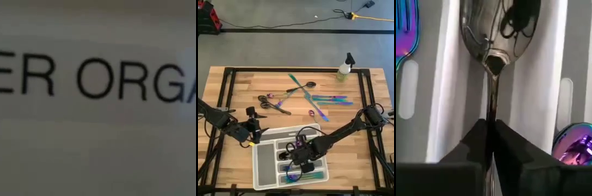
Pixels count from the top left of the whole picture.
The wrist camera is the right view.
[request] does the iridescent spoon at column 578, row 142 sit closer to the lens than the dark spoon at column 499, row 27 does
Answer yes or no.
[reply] No.
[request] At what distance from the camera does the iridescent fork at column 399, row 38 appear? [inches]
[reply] 4.4
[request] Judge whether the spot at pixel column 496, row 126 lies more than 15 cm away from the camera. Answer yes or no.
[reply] No.
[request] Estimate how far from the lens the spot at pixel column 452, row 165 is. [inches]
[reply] 1.4
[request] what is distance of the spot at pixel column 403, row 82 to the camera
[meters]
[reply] 0.119
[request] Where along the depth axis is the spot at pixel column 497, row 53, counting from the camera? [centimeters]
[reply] 10.0
